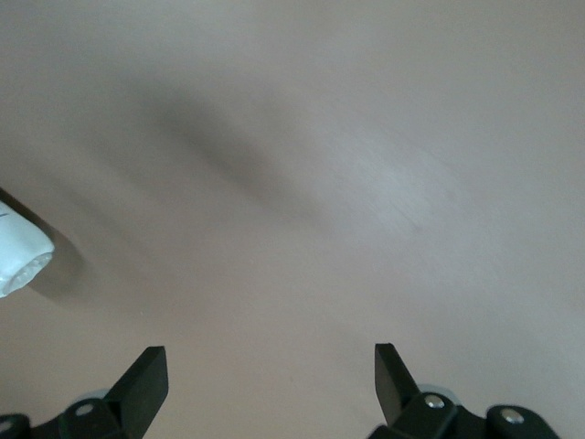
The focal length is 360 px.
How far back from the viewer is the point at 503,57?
0.32 metres

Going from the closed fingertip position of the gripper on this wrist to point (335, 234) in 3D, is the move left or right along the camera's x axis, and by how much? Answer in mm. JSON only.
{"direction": "right", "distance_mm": 53}

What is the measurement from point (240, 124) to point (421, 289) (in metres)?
0.26

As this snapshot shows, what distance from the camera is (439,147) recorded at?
0.34 meters

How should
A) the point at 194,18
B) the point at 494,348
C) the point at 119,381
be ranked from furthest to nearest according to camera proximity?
1. the point at 494,348
2. the point at 194,18
3. the point at 119,381

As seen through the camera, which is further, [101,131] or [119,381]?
[101,131]

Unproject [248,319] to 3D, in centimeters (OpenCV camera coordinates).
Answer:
(-5.2, 11.0, 39.3)

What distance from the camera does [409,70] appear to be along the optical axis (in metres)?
0.33

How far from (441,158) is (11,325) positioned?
0.51 meters

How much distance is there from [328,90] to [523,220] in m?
0.24

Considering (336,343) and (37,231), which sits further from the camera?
(336,343)

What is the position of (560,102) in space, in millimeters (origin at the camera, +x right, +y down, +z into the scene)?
(250, -111, 329)

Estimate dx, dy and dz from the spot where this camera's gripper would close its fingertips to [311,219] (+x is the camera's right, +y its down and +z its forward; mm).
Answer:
(28, -62, 200)

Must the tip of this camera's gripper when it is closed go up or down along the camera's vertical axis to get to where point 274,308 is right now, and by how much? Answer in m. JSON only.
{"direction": "down", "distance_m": 0.037}

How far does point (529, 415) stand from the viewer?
0.308ft

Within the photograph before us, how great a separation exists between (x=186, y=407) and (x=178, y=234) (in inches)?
8.53

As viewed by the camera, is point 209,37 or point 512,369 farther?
point 512,369

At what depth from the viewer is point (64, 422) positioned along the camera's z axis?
0.321 ft

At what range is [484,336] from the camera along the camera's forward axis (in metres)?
0.39

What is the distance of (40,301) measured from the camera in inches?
15.51

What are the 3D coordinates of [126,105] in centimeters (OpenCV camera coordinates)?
(-16.3, -11.2, 34.1)

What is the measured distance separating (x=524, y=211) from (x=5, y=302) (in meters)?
0.57

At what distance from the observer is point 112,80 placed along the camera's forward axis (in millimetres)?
335

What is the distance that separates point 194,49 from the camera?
32.7 cm

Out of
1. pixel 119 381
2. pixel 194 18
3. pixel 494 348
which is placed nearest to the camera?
pixel 119 381

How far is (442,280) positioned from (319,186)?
6.57 inches

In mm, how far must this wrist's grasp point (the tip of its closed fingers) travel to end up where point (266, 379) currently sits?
277
